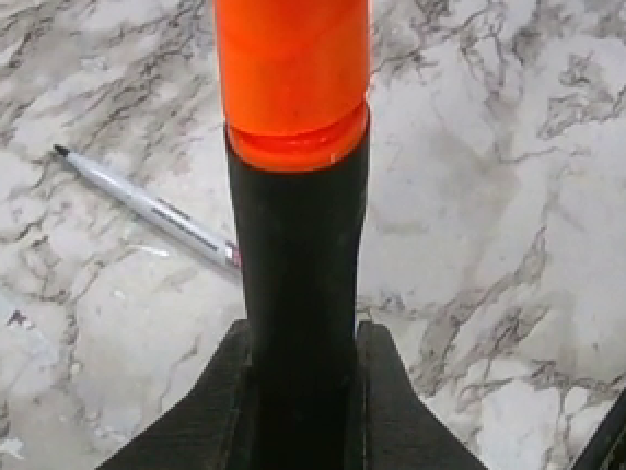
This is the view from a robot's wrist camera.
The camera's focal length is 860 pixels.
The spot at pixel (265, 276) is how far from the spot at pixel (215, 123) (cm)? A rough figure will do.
29 centimeters

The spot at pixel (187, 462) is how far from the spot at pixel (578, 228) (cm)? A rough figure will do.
38 centimeters

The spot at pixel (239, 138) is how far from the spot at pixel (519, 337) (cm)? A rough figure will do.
33 centimeters

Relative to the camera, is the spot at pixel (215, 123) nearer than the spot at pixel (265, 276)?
No.

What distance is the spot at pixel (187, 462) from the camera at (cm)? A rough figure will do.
I'd say 9 centimeters.

